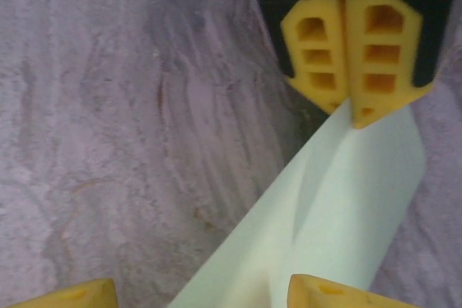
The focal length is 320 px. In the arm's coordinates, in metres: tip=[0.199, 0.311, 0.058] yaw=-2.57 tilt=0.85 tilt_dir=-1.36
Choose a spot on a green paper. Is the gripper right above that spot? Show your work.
Green paper: at (325, 220)
Where the gripper would land: (164, 290)
Error right in the image ≈ 0.062 m
Error up in the image ≈ 0.027 m
Image right, in the arm's axes = (cos(yaw), sin(yaw)) = (cos(-2.57), sin(-2.57)) = (-0.841, -0.541)
Image up, in the arm's axes = (-sin(yaw), cos(yaw)) = (0.541, -0.841)
Move = error right × image right + error up × image up = 0.062 × (-0.841, -0.541) + 0.027 × (0.541, -0.841) = (-0.038, -0.056) m
New position = tip + move = (0.199, 0.311) + (-0.038, -0.056) = (0.161, 0.255) m
Length of the move = √((-0.038)² + (-0.056)²) = 0.068 m
Lined up (within 0.02 m)? 0.068 ≥ 0.02, so no
